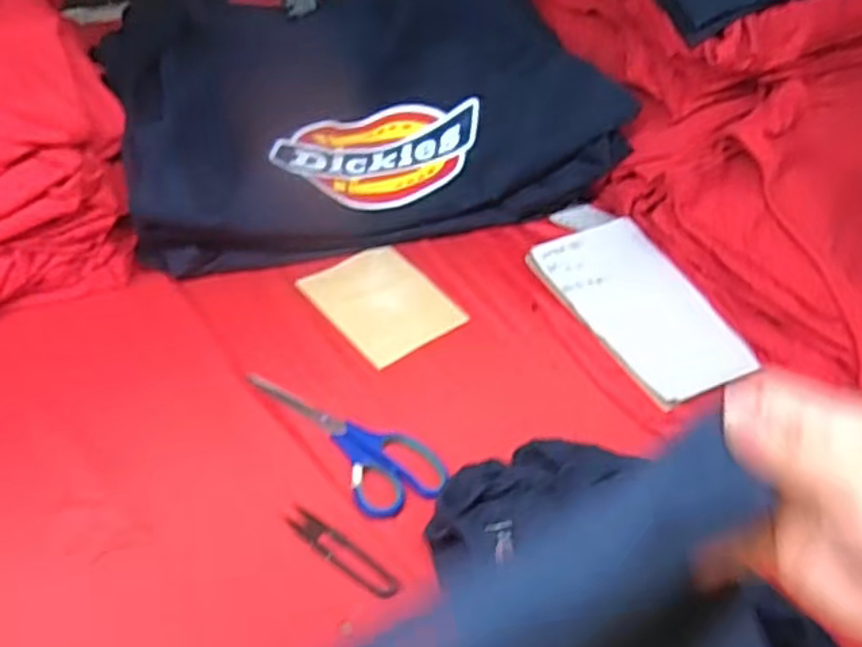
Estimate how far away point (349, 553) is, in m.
0.54
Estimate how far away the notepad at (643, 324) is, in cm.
70.9
